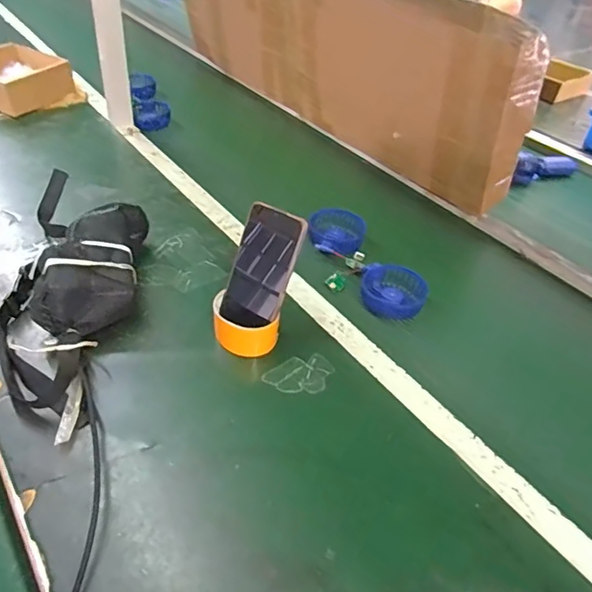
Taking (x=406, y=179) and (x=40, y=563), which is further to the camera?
(x=406, y=179)

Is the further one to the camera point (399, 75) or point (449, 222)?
point (449, 222)

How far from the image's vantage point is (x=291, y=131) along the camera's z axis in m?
1.196

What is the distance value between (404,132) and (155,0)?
5.116ft

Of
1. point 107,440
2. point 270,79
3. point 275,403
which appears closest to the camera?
point 107,440

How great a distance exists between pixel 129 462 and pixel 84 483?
47 millimetres

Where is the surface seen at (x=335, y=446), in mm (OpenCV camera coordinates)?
(40, 160, 543)

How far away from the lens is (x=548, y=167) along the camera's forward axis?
1.040 metres

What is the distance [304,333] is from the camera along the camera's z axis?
0.661 m

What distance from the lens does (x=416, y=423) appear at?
0.572m

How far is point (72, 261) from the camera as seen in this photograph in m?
0.616

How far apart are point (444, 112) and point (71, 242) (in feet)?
1.898

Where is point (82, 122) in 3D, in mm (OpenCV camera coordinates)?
(-454, -364, 1093)

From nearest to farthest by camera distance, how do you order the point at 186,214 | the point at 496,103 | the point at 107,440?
the point at 107,440, the point at 496,103, the point at 186,214

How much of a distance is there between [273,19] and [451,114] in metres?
0.467

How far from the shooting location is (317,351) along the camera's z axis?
0.640 meters

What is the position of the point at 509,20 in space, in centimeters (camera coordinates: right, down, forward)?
(27.3, -35.4, 72.5)

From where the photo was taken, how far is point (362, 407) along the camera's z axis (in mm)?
582

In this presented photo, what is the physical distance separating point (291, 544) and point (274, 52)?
0.989 meters

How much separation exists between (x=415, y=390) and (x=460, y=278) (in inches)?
15.56

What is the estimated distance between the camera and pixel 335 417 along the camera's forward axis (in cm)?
57.0

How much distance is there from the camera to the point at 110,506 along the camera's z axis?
0.468 meters

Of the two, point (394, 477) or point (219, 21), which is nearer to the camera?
point (394, 477)
